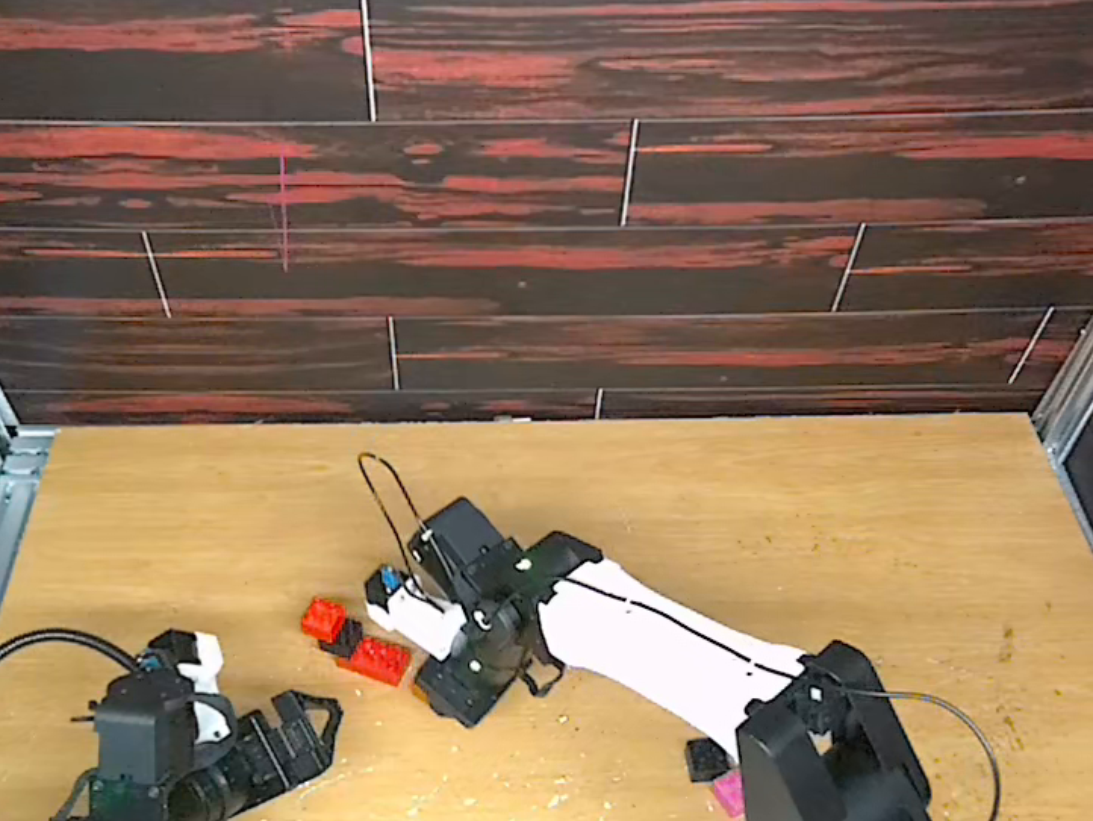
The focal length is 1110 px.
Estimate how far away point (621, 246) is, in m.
1.060
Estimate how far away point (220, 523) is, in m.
1.169
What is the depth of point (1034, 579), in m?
1.118
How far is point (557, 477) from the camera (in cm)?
120.0
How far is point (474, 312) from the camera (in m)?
1.122
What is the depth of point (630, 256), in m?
1.066
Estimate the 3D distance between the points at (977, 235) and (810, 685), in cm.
62.2
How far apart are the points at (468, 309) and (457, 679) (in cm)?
40.6
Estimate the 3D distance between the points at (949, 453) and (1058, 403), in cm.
12.2
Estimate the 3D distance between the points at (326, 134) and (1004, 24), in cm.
56.2
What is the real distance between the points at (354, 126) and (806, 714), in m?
0.625
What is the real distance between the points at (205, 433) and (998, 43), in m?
0.857
